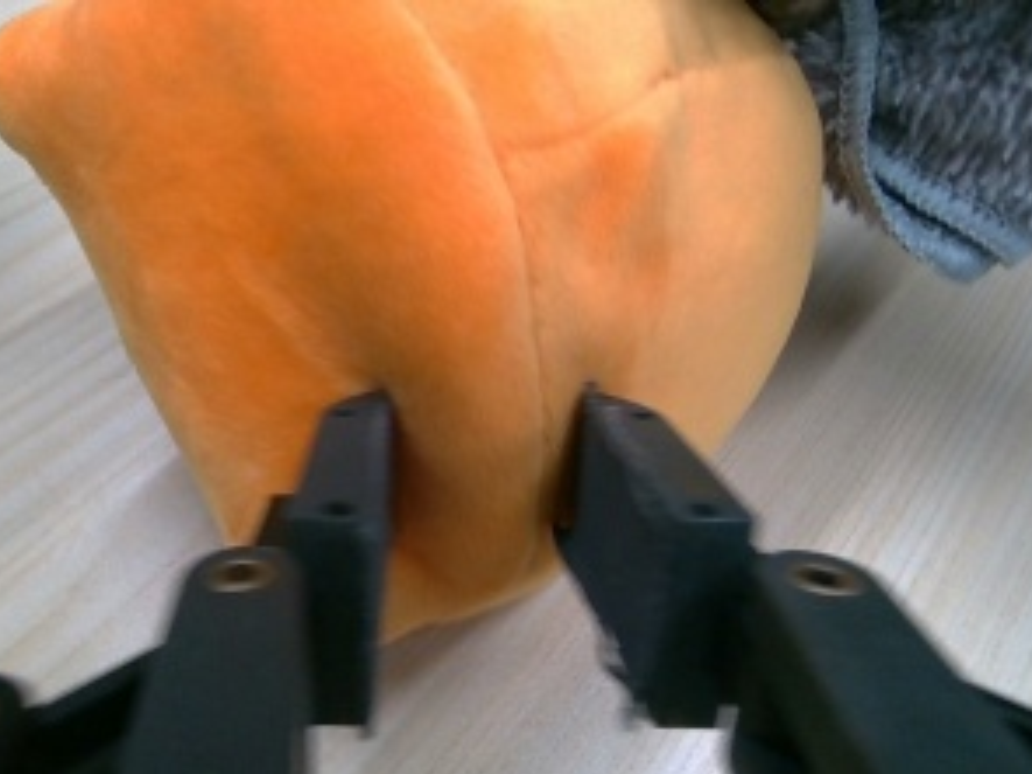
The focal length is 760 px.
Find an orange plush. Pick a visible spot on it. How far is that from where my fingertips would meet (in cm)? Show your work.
Where the fingertips would meet: at (484, 471), depth ≈ 11.4 cm
Orange plush: at (432, 225), depth ≈ 10.0 cm
Ahead = object depth − fingertip depth = 10.0 − 11.4 = -1.4 cm
Right of the fingertips ≈ -0.8 cm
Down from the fingertips ≈ -3.3 cm
Distance = √(ahead² + right² + down²) = √((-1.4)² + (-0.8)² + (-3.3)²) = 3.7 cm
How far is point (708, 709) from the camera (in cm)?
8.0
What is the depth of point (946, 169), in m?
0.136
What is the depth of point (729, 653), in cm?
7.7
